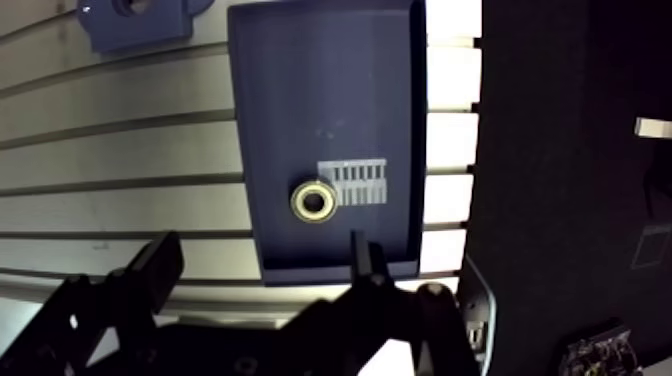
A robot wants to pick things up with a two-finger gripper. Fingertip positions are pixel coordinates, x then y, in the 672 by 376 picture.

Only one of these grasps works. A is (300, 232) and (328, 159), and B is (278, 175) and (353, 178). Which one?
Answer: A

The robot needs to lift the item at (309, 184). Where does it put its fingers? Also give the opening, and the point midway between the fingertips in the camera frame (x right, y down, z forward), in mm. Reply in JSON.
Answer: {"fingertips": [[278, 196], [351, 199]], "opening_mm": 55, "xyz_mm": [-13, 0, 288]}

